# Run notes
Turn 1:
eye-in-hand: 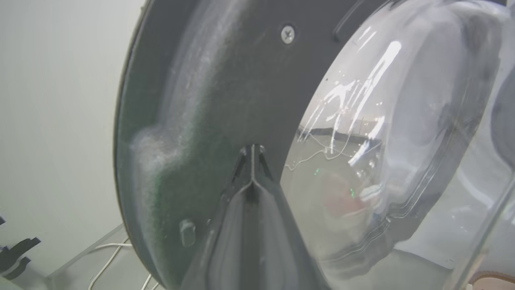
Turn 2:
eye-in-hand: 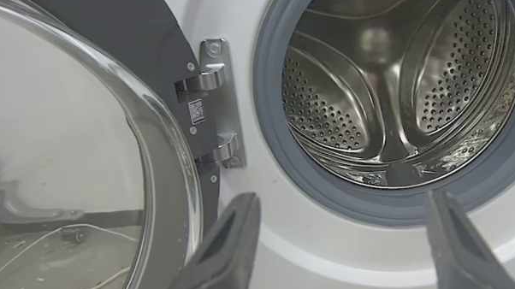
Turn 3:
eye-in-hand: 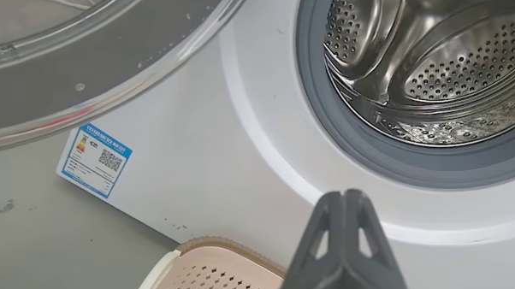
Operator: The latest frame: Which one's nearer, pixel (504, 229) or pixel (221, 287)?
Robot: Pixel (504, 229).
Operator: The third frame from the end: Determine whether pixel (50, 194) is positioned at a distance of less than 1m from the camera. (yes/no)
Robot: Yes.
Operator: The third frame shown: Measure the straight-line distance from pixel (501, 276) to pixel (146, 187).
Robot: 0.501m.
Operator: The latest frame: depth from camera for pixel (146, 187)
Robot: 0.611m.
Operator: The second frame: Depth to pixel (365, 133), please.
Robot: 0.843m.
